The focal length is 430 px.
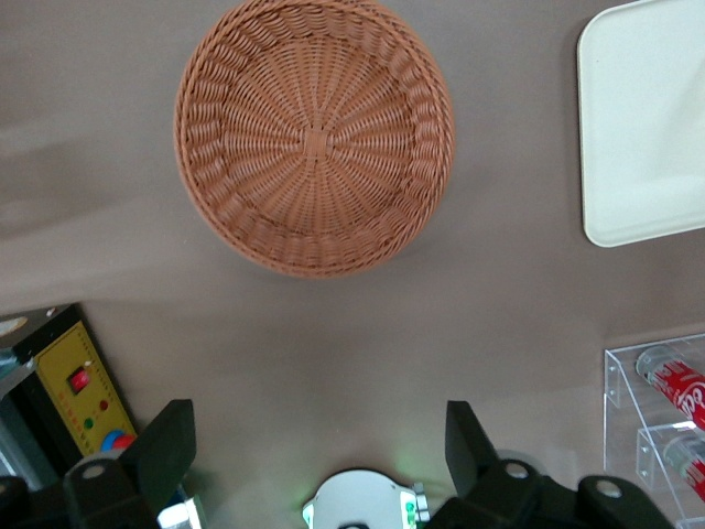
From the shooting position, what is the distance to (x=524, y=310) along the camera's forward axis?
22.65 inches

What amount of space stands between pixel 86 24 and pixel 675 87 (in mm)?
646

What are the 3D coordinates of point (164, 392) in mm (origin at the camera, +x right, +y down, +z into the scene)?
(-280, 180, 623)

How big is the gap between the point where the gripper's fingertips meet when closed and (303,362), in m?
0.452

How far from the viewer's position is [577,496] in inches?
3.88

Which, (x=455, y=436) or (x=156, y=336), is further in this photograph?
(x=156, y=336)

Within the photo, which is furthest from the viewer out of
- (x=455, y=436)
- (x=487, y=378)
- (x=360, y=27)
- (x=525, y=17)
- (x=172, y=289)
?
(x=487, y=378)

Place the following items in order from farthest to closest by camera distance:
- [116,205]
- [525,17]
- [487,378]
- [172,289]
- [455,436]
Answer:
[487,378], [172,289], [116,205], [525,17], [455,436]

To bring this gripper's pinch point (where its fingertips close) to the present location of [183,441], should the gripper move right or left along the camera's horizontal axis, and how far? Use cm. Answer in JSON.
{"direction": "left", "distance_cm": 4.5}

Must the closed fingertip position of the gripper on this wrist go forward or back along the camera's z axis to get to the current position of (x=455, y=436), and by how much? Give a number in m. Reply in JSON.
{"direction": "back", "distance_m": 0.031}

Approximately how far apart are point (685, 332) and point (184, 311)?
27.09 inches

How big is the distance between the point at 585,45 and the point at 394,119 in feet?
0.715

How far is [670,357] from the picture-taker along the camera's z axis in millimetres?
577

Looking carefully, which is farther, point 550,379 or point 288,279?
point 550,379

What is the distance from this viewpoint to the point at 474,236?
537mm

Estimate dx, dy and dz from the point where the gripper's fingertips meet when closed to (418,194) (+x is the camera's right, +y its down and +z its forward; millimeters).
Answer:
(82, -137, 313)

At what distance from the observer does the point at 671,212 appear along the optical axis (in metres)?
0.526

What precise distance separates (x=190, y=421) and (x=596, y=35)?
53.6 cm

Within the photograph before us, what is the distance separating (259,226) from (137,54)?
0.226m

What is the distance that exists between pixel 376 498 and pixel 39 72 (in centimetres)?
69.4

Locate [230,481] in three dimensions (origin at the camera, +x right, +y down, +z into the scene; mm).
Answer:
(-201, 340, 686)

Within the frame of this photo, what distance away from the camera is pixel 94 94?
47.7 centimetres

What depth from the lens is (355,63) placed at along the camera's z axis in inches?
17.84

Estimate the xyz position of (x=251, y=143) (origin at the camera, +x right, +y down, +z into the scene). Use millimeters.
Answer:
(-118, -144, 486)

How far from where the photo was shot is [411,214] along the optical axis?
1.580 ft

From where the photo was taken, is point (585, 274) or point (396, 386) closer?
point (585, 274)

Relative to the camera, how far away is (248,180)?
50.0cm
